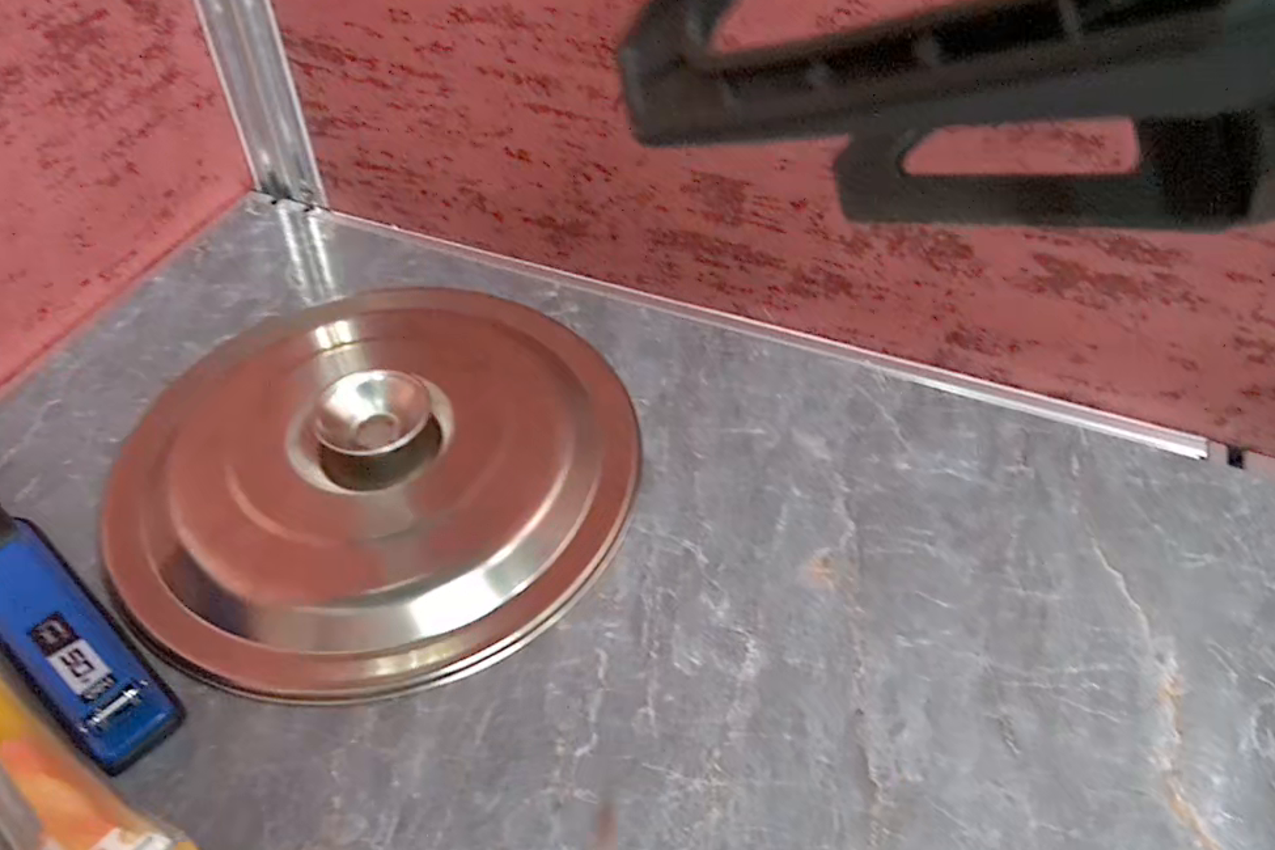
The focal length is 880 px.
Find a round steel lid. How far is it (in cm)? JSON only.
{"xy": [372, 486], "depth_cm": 41.9}
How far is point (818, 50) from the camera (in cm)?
10.9
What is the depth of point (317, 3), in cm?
57.1
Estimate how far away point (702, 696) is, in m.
0.368
